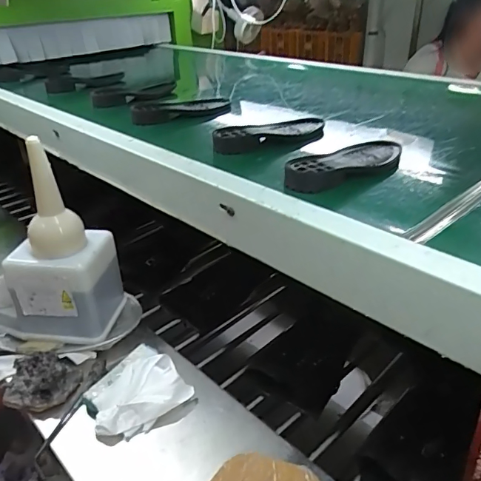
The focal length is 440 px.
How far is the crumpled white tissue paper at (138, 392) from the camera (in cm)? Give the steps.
Endpoints: (94, 427), (175, 366)
Physical size ≈ 15.9 cm
Size in the image = √((175 − 94)² + (427 − 366)²) = 101 px
Distance = focal length × physical size / size in the image = 440 × 15.9 / 101 = 69.3 cm
